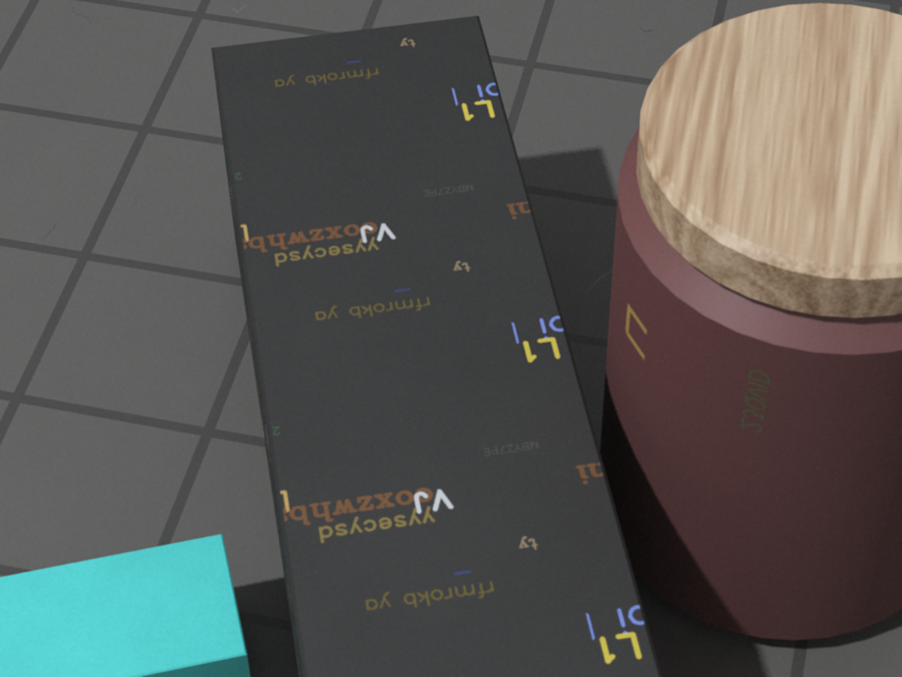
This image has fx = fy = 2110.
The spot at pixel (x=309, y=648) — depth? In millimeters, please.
419 millimeters.

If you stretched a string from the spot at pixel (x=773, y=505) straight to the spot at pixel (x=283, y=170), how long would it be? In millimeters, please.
143 millimeters.

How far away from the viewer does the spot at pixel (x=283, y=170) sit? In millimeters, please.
508 millimeters.

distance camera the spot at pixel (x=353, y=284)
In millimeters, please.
483 millimeters.

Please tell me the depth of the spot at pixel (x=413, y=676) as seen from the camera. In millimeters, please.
415 millimeters.

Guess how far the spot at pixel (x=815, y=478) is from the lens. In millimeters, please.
449 millimeters.

